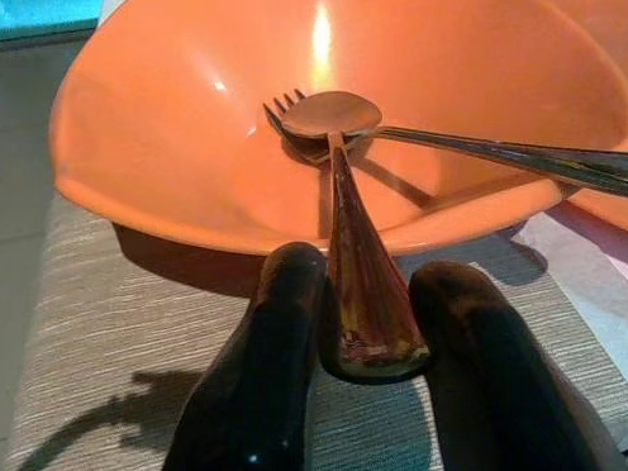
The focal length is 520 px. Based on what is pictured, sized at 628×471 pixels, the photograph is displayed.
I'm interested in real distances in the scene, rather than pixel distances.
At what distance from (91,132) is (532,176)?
130 mm

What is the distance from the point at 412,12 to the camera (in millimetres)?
225

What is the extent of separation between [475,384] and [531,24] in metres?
0.174

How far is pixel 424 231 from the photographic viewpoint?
0.118 m

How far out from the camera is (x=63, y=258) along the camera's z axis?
0.629 feet

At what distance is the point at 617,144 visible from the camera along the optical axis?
0.136m

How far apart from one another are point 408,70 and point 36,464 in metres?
0.194

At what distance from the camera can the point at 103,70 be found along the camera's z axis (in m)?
0.187

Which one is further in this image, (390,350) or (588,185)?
(588,185)

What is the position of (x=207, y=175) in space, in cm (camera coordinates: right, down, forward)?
(-4.0, -2.3, 19.7)

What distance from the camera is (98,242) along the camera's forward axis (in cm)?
19.5

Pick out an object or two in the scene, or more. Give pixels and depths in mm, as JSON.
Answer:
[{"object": "fork", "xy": [357, 284], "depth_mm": 103}, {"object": "spoon", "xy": [334, 113], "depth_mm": 214}]

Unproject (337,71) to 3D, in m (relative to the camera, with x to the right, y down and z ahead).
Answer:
(0.011, -0.073, 0.232)

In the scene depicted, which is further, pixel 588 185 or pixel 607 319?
pixel 607 319

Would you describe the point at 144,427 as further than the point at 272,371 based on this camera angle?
Yes

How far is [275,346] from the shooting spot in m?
0.070

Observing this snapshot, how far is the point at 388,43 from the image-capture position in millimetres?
227
